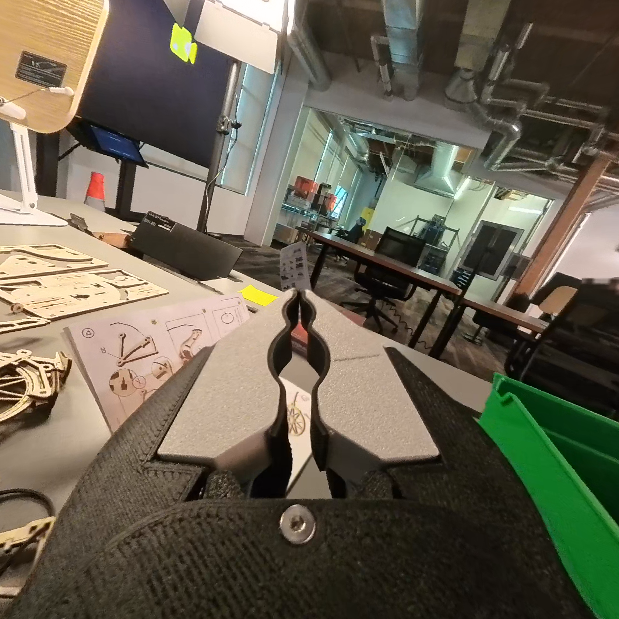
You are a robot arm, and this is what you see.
The surface at (389, 86) and the surface at (160, 410) differ in depth, and the closer of them is the surface at (160, 410).
From where the picture was taken, the surface at (494, 137) is about 14.6 feet away.
The distance from the camera to the surface at (155, 243) is 2.1 feet.
Seen from the camera, the surface at (578, 40) lies at a depth of 9.9 feet.
Out of the surface at (337, 56) and the surface at (477, 429), closest to the camera is the surface at (477, 429).
The Euclidean distance from the surface at (494, 137) to the surface at (155, 243) measures 17.6 feet.
